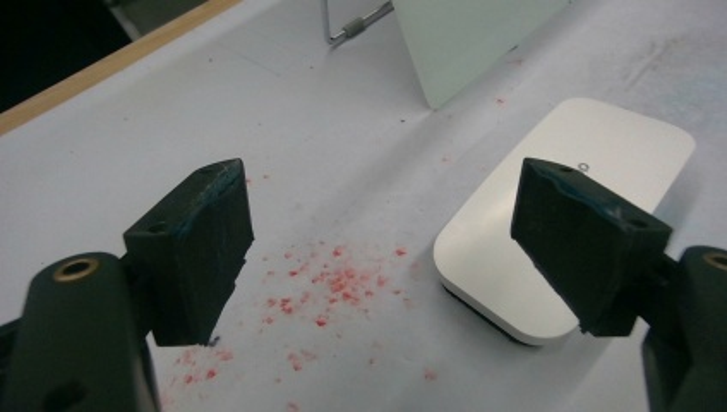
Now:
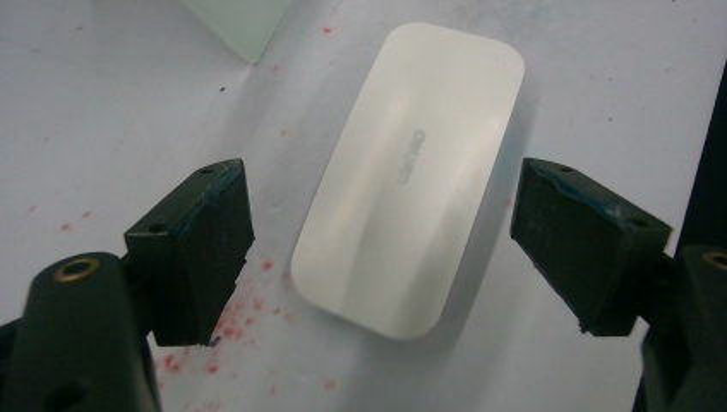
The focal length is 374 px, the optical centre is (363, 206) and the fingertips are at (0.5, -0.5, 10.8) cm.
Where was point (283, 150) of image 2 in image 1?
[441, 171]
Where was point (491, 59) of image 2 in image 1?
[659, 133]
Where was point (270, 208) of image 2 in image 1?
[416, 211]
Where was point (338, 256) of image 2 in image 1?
[490, 241]
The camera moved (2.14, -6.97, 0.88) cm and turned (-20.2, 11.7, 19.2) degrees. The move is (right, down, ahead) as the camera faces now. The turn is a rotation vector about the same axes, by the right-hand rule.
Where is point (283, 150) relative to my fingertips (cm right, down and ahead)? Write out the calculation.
Same point in image 1: (441, 171)
Lens distortion: small
Without the rotation = (441, 171) rotated by (20.2, -11.7, -19.2) degrees = (328, 18)
Shift in y = 18 - 150 = -132 px
Pixels from centre = 18 - 206 = -188 px
Depth = (focal length * move down - pixels from centre * move ahead) / shift = (374 * (-6.97) - (-188) * 0.88) / (-132) = (-2606.78 - (-165.44)) / (-132) = -2441.34 / (-132) = 18.5 cm
Right of the camera = (x - centre x) * depth / focal length = (283 - 363) * 18.5 / 374 = -4.0 cm
Down from the camera = (y - centre y) * depth / focal length = (150 - 206) * 18.5 / 374 = -2.8 cm
Offset = (right, down, depth) - fingertips = (-4.0, -2.8, 18.5) - (0.5, -0.5, 10.8) = (-4.5, -2.3, 7.7) cm
Would closing now pinch that exact spot? no
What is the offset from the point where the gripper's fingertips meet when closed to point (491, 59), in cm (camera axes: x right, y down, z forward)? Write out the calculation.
Same point in image 1: (659, 133)
Lens distortion: small
Without the rotation = (659, 133) rotated by (20.2, -11.7, -19.2) degrees = (529, -90)
Shift in y = -90 - 59 = -149 px
Pixels from centre = -90 - 206 = -296 px
Depth = (focal length * move down - pixels from centre * move ahead) / shift = (374 * (-6.97) - (-296) * 0.88) / (-149) = (-2606.78 - (-260.48)) / (-149) = -2346.3 / (-149) = 15.7 cm
Right of the camera = (x - centre x) * depth / focal length = (491 - 363) * 15.7 / 374 = 5.4 cm
Down from the camera = (y - centre y) * depth / focal length = (59 - 206) * 15.7 / 374 = -6.2 cm
Offset = (right, down, depth) - fingertips = (5.4, -6.2, 15.7) - (0.5, -0.5, 10.8) = (4.9, -5.7, 4.9) cm
Would closing now pinch that exact spot? no
